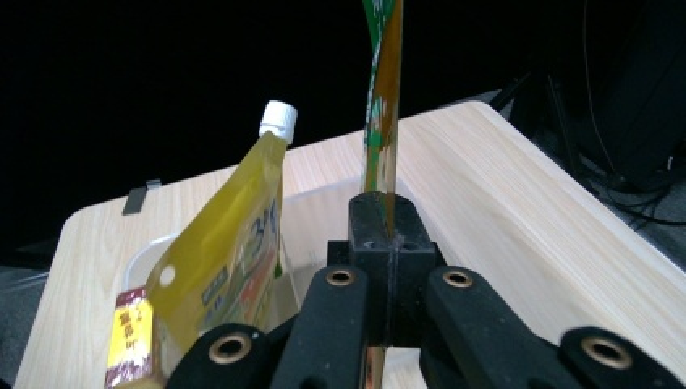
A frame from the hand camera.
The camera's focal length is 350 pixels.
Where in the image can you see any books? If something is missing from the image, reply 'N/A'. N/A
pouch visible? Yes.
